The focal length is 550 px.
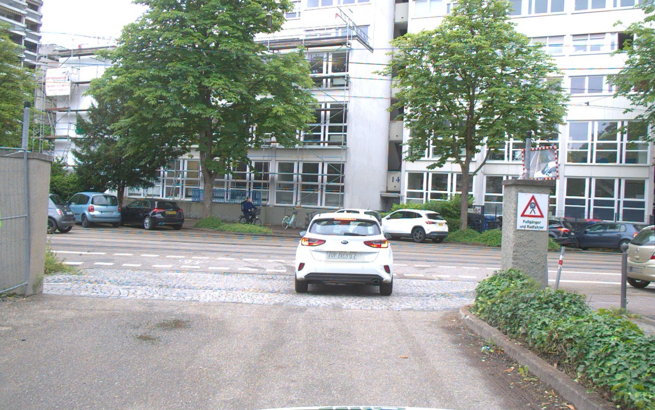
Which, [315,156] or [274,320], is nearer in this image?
[274,320]

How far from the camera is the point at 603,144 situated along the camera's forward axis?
41.7 meters

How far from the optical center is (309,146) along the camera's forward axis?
37.0 meters

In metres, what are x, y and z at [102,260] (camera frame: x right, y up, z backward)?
(-5.90, -1.44, -14.12)

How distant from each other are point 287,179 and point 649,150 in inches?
965

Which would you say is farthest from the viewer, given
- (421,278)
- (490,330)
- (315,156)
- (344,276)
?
(315,156)

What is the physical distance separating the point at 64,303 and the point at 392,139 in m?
36.4

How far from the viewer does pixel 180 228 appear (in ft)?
88.9

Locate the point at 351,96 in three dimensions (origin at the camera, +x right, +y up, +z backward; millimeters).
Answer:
(1211, 6436, -35557)

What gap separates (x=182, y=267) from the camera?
13.7m

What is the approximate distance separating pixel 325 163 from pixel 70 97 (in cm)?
2163

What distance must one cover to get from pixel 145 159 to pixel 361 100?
14.3 meters

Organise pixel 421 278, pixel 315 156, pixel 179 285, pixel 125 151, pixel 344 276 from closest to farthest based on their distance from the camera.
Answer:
1. pixel 344 276
2. pixel 179 285
3. pixel 421 278
4. pixel 125 151
5. pixel 315 156

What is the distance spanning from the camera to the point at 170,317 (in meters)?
7.06

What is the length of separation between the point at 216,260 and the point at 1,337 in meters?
9.19

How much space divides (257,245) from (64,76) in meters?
29.6

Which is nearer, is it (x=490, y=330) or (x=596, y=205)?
(x=490, y=330)

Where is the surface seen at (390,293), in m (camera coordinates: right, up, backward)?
(1.05, -1.59, -10.02)

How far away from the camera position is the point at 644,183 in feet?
120

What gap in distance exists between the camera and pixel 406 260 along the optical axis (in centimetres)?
1717

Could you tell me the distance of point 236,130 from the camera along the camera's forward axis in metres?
27.4

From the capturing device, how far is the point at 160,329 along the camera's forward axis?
21.4 feet

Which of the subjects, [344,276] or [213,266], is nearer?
[344,276]
